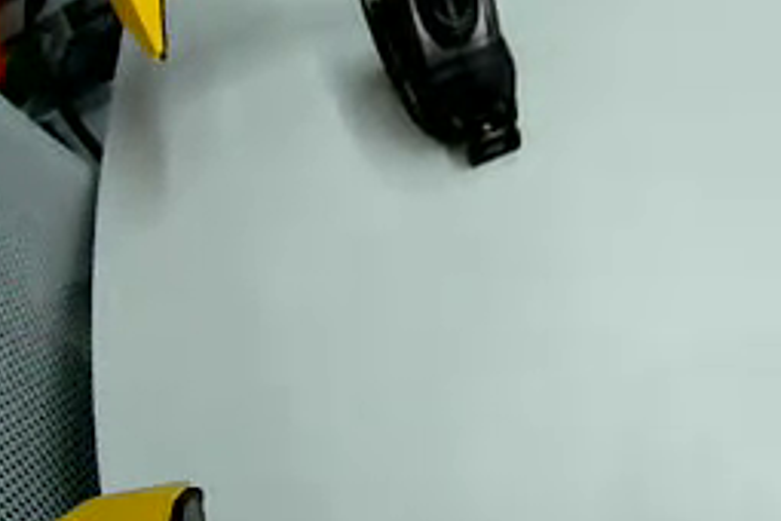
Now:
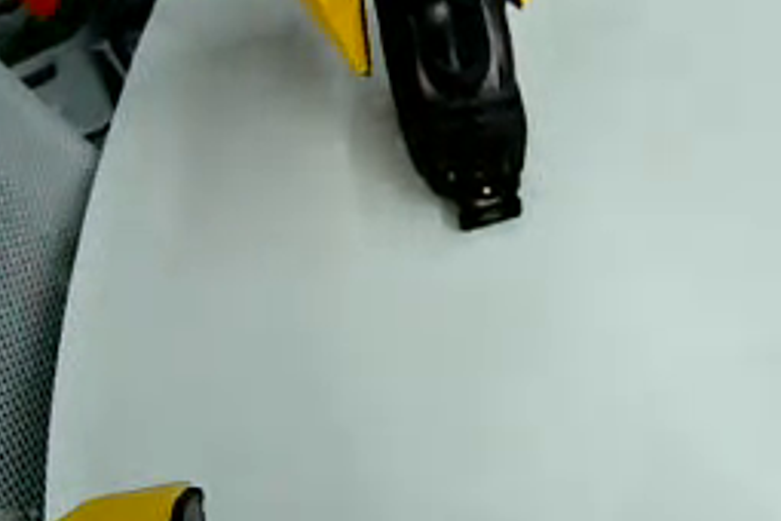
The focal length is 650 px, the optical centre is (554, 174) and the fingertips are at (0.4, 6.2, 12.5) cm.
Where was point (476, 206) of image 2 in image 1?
[481, 141]
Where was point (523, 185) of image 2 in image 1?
[519, 119]
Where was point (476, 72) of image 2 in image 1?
[468, 21]
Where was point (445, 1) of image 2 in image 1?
out of view
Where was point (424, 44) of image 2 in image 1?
[420, 0]
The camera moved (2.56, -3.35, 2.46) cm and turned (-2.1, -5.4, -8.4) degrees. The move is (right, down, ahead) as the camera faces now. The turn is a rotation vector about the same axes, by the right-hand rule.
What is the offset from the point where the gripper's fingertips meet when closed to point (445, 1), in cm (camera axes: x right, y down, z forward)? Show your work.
In image 1: out of view, so can't triangulate
Depth by eye ~ 22.0 cm
Right of the camera ~ -3.8 cm
Down from the camera ~ -6.1 cm
Offset = (right, down, depth) - fingertips = (-3.8, -6.1, 22.0) - (0.4, 6.2, 12.5) = (-4.2, -12.3, 9.5) cm
Between the fingers? no
